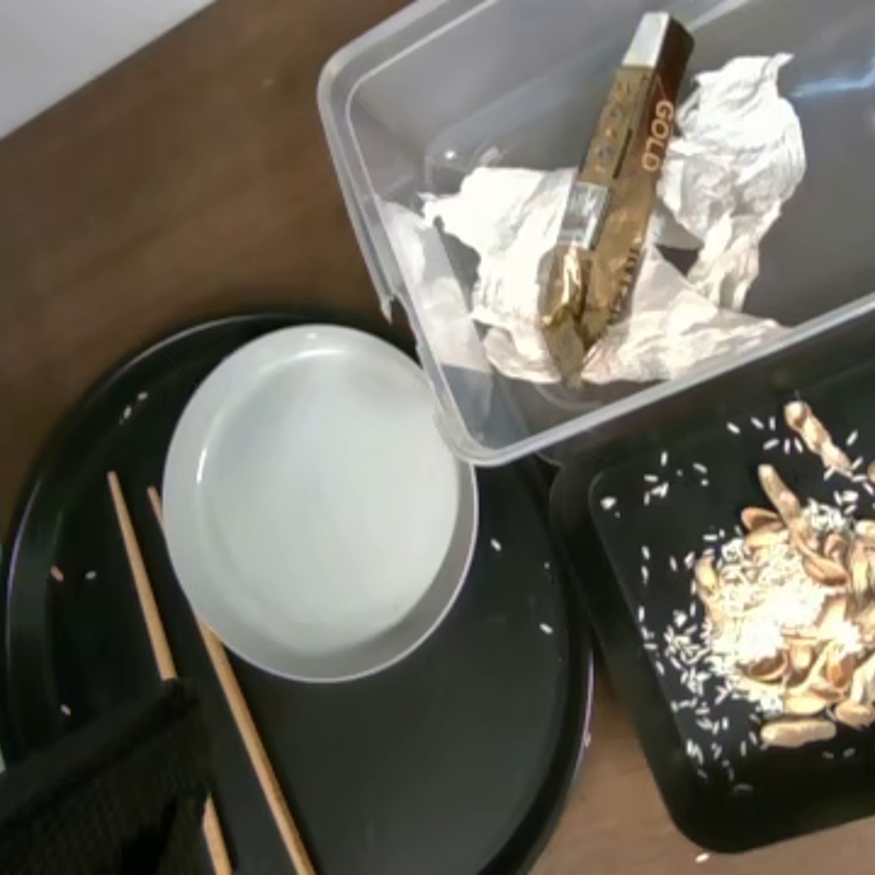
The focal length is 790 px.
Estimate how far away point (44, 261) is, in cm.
49.7
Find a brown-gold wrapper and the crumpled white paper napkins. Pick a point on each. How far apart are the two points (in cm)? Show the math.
Brown-gold wrapper: at (608, 147), depth ≈ 36.4 cm
Crumpled white paper napkins: at (489, 244), depth ≈ 38.6 cm
Offset across the image ≈ 6.9 cm
Depth offset = 38.6 − 36.4 = 2.2 cm
Distance = √(offset across the image² + depth offset²) = √(6.9² + 2.2²) = 7.2 cm
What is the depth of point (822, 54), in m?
0.372
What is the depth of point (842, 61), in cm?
37.0
